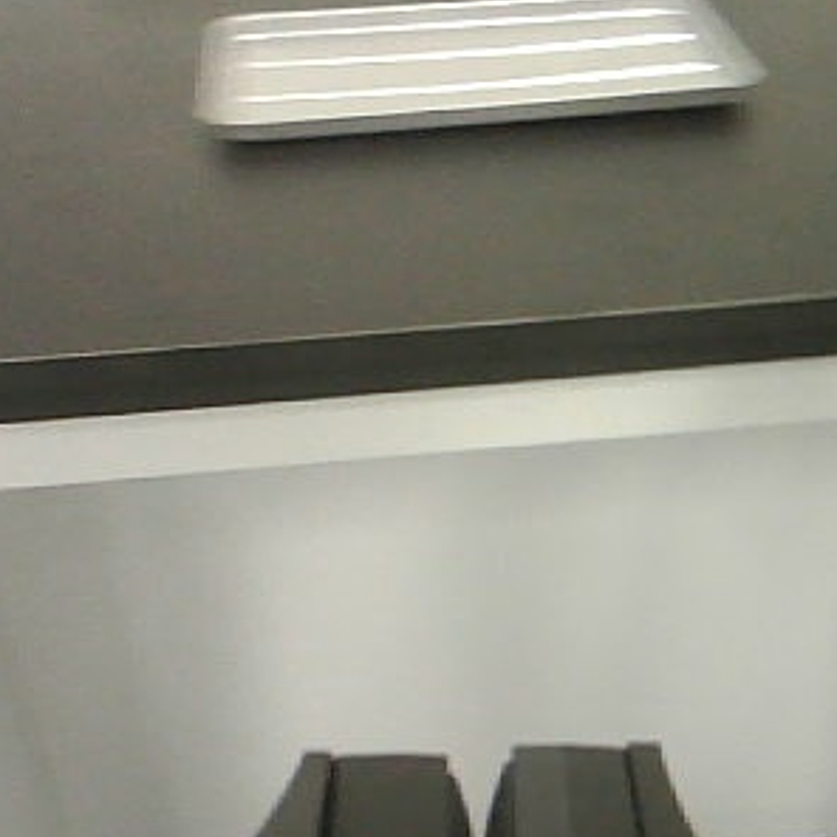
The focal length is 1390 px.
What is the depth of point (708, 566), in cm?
103.2
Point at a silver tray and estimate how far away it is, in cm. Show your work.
Location: (318, 72)
Opposite edges: (200, 81), (741, 46)
Size in pixels = sqrt((741 - 200)^2 + (81 - 46)^2) = 542 px
Real size ≈ 25.9 cm
Depth = focal length * real size / size in pixels = 1390 * 25.9 / 542 = 66.4 cm
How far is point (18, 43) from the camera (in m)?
0.71
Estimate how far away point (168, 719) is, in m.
1.06
